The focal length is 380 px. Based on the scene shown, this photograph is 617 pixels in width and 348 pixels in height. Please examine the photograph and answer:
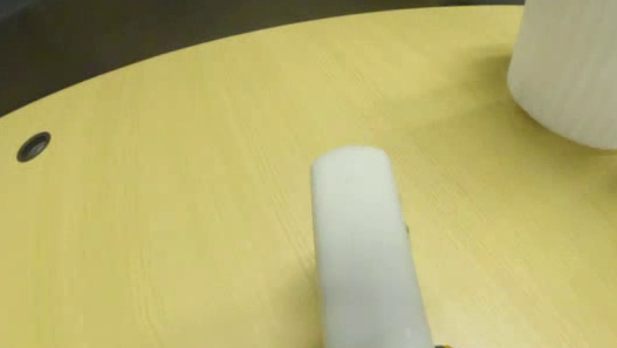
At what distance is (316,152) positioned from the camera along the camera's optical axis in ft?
1.232

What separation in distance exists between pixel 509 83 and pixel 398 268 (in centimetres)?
42.0

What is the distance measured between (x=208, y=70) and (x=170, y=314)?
15.02 inches

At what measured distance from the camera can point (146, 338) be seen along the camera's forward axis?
0.810ft

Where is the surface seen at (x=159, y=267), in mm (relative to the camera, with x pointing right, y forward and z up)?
(-129, 292, -86)

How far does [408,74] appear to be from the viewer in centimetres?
47.5

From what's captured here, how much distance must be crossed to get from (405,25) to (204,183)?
1.550 ft

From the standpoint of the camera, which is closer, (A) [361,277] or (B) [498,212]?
(A) [361,277]

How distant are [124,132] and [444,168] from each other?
375 mm

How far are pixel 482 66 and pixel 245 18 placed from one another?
385mm

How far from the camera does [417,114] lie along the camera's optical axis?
1.351ft

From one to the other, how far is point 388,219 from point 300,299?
0.506ft

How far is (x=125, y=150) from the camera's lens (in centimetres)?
40.3

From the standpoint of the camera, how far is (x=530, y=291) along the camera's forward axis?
0.243 metres

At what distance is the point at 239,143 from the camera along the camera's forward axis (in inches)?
15.50

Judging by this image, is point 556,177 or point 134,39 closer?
point 556,177

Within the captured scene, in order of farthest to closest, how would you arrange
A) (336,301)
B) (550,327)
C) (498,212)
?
(498,212), (550,327), (336,301)

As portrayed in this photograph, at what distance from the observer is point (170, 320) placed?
0.844 feet

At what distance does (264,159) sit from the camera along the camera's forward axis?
1.224 feet

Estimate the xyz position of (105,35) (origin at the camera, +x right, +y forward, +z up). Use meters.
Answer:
(-0.329, 0.491, 0.243)

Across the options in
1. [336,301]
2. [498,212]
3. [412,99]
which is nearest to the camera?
[336,301]

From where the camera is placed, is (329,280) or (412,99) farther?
(412,99)

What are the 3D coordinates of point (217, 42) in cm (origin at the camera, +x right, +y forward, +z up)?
(-15.9, 57.8, 24.4)
